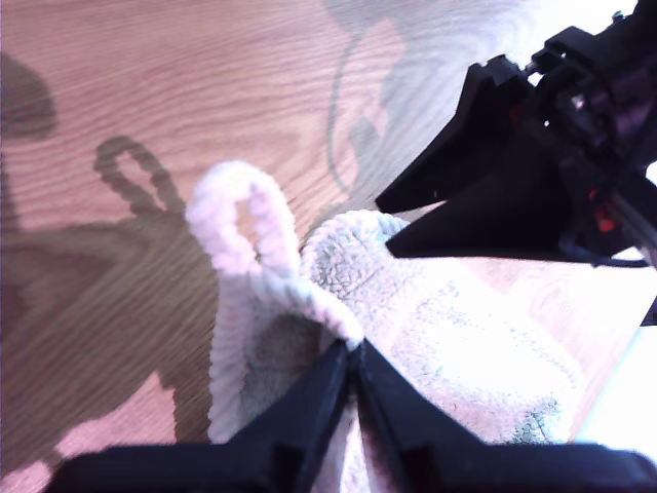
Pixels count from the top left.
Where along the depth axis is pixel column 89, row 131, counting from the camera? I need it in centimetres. 18.1 centimetres
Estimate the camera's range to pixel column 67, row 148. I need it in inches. 6.9 inches
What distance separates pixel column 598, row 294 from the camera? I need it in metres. 0.393 metres
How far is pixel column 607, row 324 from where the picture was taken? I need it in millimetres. 395 millimetres
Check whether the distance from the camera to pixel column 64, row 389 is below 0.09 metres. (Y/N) N
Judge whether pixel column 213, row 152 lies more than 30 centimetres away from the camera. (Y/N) N
